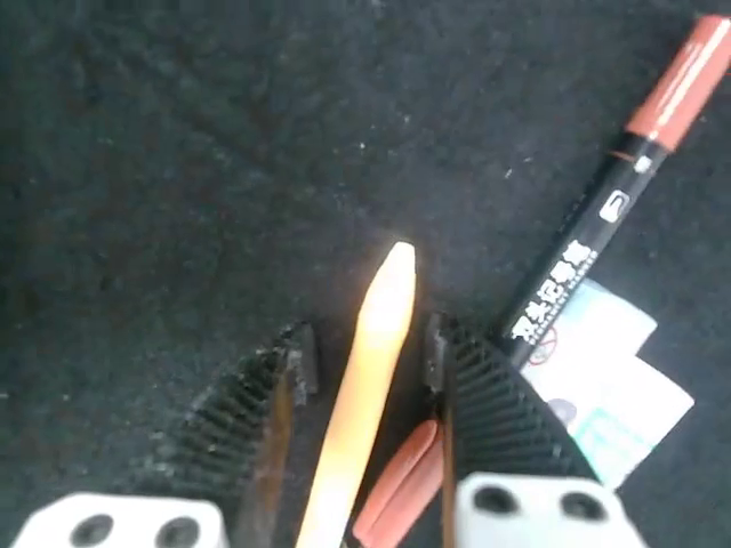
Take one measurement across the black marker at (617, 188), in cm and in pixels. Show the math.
Real size: about 1.1 cm
Edge pixels: (596, 173), (635, 201)
Size in the image = sqrt((635 - 596)^2 + (201 - 173)^2) = 48 px
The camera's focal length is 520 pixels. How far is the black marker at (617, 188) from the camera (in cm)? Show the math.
Distance = focal length * real size / size in the image = 520 * 1.1 / 48 = 11.9 cm
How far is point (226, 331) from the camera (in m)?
0.132
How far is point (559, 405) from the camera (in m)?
0.133
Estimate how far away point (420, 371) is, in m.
0.141
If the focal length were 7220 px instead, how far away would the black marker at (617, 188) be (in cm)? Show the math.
Distance = focal length * real size / size in the image = 7220 * 1.1 / 48 = 165.5 cm
